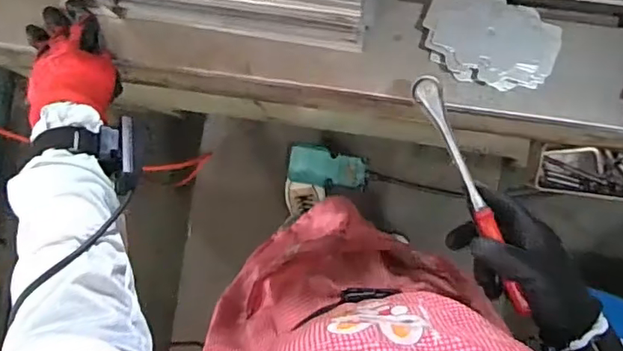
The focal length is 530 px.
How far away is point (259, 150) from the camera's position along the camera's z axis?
1.490m

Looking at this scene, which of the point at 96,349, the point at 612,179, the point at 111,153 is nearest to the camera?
the point at 96,349

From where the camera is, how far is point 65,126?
468 millimetres

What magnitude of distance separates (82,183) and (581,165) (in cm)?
68.7

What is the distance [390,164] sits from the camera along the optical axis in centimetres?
141.6

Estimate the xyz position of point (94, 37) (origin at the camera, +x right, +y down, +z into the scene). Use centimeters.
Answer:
(-23.8, -15.2, 58.8)

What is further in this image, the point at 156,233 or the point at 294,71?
the point at 156,233

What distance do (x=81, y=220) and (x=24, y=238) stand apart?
44 millimetres

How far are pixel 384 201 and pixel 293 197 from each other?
9.55 inches

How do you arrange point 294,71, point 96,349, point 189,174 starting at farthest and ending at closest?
point 189,174, point 294,71, point 96,349

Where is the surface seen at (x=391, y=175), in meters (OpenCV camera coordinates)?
(0.216, 0.000, 1.420)

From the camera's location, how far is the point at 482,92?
1.775 ft

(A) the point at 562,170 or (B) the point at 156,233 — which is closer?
(A) the point at 562,170

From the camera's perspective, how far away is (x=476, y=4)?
0.514m

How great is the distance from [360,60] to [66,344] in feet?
1.213

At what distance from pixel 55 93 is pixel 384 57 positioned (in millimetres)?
319

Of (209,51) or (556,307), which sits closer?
(556,307)

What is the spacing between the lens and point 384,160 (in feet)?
4.658

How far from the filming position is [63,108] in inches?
18.59

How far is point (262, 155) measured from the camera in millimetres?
1493

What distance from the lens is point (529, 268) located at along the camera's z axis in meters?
0.411

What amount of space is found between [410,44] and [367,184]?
0.851 meters

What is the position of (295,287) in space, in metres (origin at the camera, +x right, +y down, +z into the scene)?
(-0.016, 0.111, 0.526)
